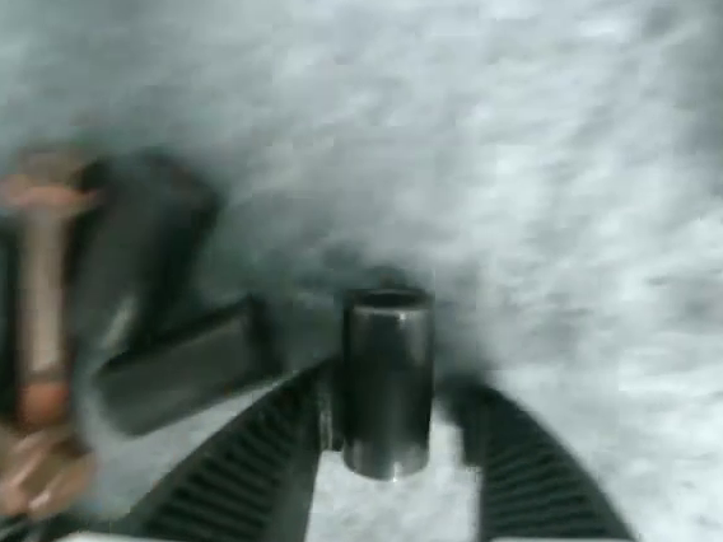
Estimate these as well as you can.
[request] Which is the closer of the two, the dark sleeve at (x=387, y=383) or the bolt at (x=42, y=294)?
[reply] The dark sleeve is closest.
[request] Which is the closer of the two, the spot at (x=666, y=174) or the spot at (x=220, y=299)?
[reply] The spot at (x=666, y=174) is closest.
